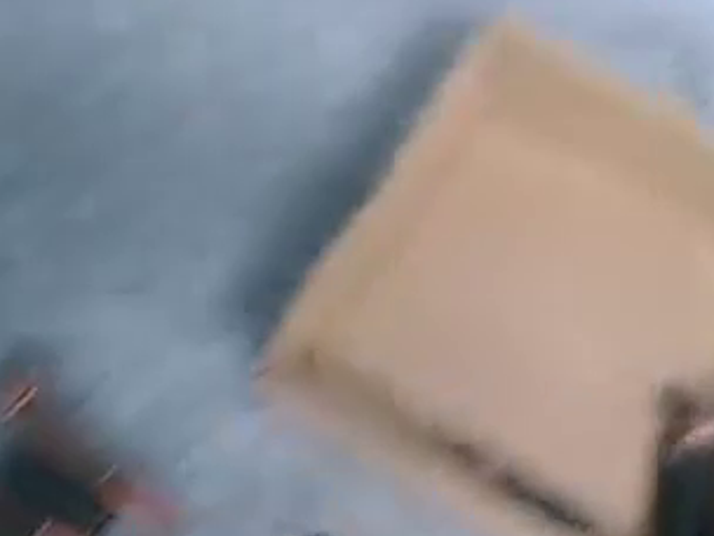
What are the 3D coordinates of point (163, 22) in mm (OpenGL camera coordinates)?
(-72, 91, -416)

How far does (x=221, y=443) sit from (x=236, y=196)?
0.299 ft

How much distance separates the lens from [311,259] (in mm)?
379

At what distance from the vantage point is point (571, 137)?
396 mm

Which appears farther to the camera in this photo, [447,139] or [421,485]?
[447,139]

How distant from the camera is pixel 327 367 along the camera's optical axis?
1.191 feet

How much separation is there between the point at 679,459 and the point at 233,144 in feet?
0.640

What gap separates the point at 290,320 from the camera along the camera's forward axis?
32.0cm

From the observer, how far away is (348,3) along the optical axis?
0.428 m

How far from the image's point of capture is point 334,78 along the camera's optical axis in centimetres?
41.2

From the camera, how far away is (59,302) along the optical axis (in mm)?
365

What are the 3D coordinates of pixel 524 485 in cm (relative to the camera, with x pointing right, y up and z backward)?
(5.7, -7.3, -35.1)

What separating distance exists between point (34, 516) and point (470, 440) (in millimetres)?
143

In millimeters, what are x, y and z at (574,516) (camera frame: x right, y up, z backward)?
(73, -83, -347)

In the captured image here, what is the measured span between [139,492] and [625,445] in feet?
0.541

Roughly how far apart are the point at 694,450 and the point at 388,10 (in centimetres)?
20.6

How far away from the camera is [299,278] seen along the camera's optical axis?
37.6 cm

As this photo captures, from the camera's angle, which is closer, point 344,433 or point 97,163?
point 344,433

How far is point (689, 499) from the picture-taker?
13.57 inches

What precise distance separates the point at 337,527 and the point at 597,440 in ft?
0.314
